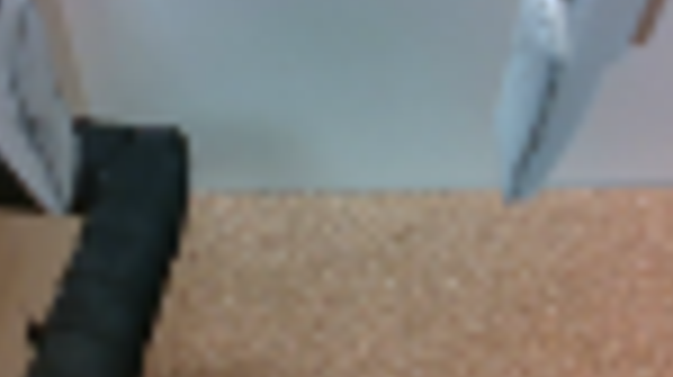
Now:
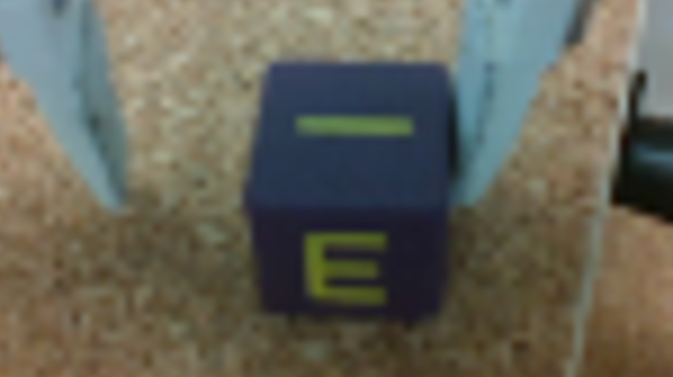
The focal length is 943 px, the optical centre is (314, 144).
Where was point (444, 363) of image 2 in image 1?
out of view
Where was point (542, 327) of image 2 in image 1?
out of view
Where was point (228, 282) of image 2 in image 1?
out of view
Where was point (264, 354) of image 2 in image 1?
out of view
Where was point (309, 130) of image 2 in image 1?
out of view
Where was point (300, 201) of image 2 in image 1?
out of view
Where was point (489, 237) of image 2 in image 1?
out of view
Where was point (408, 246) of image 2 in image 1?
out of view
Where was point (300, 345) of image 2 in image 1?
out of view
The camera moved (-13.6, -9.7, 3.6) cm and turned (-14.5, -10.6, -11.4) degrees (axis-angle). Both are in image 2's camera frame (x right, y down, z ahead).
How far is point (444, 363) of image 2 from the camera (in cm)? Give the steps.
Match in image 1: out of view, so can't triangulate
Depth by eye: about 17.6 cm
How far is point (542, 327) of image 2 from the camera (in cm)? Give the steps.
Match in image 1: out of view, so can't triangulate
Depth by eye: about 18.1 cm
